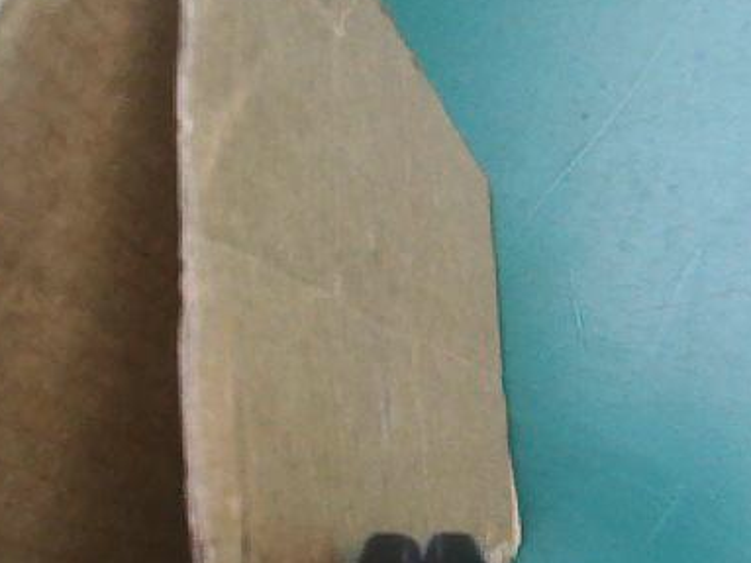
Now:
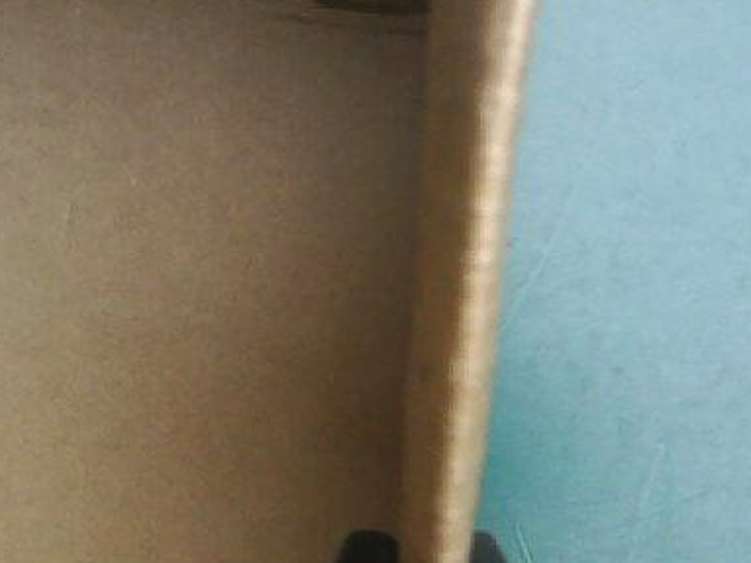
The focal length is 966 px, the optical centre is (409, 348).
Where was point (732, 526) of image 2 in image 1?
[747, 321]
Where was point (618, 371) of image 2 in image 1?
[672, 188]
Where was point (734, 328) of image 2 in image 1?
out of view
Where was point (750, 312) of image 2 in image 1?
out of view
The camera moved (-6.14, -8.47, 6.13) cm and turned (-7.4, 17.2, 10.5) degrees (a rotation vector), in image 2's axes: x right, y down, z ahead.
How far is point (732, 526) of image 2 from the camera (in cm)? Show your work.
In image 1: (747, 321)
Lens distortion: small
Without the rotation = (747, 321) rotated by (7.4, -17.2, -10.5) degrees = (427, 167)
Disparity in y = 167 − 526 = -359 px
Pixels from centre = 167 − 348 = -181 px
Depth = (focal length × move down − pixels from centre × move ahead) / disparity = (966 × (-8.47) − (-181) × 6.13) / (-359) = (-8182.02 − (-1109.53)) / (-359) = -7072.49 / (-359) = 19.7 cm
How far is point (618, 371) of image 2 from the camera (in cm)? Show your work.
In image 1: (672, 188)
Lens distortion: small
Without the rotation = (672, 188) rotated by (7.4, -17.2, -10.5) degrees = (336, 44)
Disparity in y = 44 − 371 = -327 px
Pixels from centre = 44 − 348 = -304 px
Depth = (focal length × move down − pixels from centre × move ahead) / disparity = (966 × (-8.47) − (-304) × 6.13) / (-327) = (-8182.02 − (-1863.52)) / (-327) = -6318.5 / (-327) = 19.3 cm
